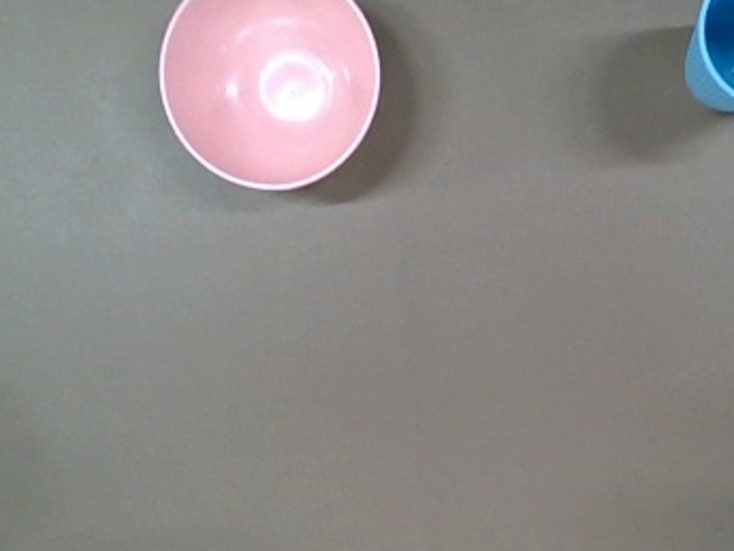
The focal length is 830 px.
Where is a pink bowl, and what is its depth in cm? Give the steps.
Position in the image: (267, 48)
Edges: (161, 74), (378, 74)
Size in the image = 378 - 161 = 217 px
Actual size ≈ 13.5 cm
Distance = focal length * actual size / size in the image = 830 * 13.5 / 217 = 51.6 cm
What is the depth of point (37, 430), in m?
0.593
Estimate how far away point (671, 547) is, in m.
0.574
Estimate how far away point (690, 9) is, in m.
0.530
